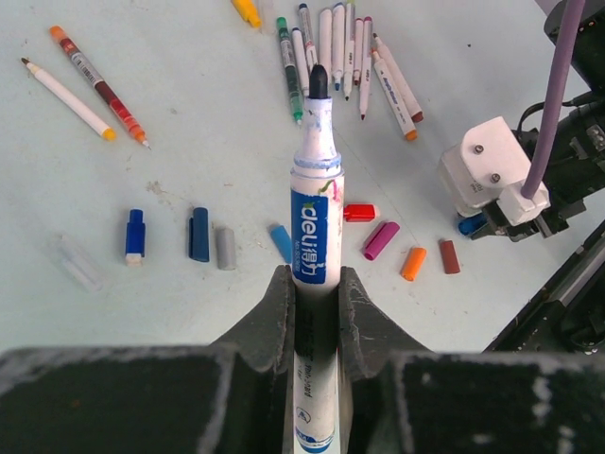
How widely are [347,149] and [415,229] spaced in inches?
3.87

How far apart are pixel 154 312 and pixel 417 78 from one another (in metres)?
0.355

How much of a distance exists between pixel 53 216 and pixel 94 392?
0.300 m

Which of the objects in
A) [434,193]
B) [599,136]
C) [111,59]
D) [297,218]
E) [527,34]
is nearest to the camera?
[297,218]

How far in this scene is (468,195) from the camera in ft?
0.762

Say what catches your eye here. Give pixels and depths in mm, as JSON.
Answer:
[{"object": "fat white marker", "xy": [316, 180], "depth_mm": 106}]

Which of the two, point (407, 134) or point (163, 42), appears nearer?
point (163, 42)

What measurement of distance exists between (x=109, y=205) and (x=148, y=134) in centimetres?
6.6

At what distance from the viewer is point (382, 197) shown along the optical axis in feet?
1.235

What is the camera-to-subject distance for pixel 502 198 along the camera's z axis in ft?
0.747

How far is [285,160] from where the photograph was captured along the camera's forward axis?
35.8 cm

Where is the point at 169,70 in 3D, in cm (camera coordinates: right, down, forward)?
(-11.3, -13.4, 35.4)

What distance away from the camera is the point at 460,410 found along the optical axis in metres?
0.031

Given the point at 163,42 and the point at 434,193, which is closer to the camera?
the point at 163,42

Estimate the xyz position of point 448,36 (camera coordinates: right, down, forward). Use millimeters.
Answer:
(178, -232, 483)

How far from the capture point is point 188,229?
0.314 metres

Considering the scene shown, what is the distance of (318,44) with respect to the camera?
1.351 ft

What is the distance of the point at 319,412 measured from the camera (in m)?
0.143
